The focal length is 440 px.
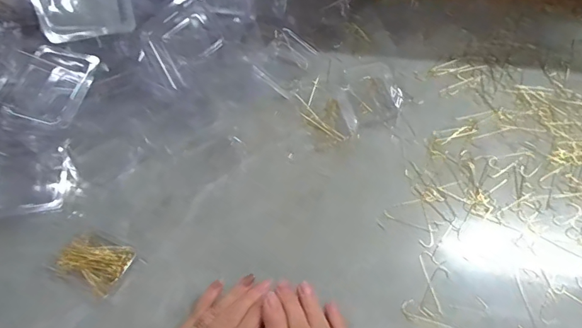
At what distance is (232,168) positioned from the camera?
51.5 centimetres

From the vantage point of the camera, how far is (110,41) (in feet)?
1.742

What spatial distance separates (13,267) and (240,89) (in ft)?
1.044

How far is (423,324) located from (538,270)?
5.25 inches

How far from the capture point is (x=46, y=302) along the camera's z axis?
0.429 meters

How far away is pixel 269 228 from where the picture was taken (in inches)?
18.56

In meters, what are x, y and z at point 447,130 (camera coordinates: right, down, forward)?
(0.189, -0.040, 0.536)

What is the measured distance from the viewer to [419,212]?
0.476 meters

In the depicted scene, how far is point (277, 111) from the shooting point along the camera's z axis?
55.3 cm

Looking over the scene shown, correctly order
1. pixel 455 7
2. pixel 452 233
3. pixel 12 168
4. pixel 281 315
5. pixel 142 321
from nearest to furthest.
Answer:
pixel 281 315 → pixel 142 321 → pixel 452 233 → pixel 12 168 → pixel 455 7

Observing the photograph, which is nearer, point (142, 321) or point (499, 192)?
point (142, 321)

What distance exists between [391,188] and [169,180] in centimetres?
25.1

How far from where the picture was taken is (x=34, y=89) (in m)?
0.495

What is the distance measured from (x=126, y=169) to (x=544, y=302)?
45.5cm

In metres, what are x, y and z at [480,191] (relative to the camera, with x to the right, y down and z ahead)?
(0.209, 0.030, 0.490)

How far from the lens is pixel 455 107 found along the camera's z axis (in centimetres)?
55.8

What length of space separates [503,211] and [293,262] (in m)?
0.232

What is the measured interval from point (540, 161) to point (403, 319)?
0.831 feet

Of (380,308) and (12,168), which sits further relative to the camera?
(12,168)

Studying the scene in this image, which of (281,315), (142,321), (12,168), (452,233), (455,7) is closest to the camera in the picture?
(281,315)

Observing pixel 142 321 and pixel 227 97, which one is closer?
pixel 142 321

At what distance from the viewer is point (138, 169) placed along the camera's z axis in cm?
51.1

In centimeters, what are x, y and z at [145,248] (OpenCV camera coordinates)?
(-14.9, 8.7, 45.7)
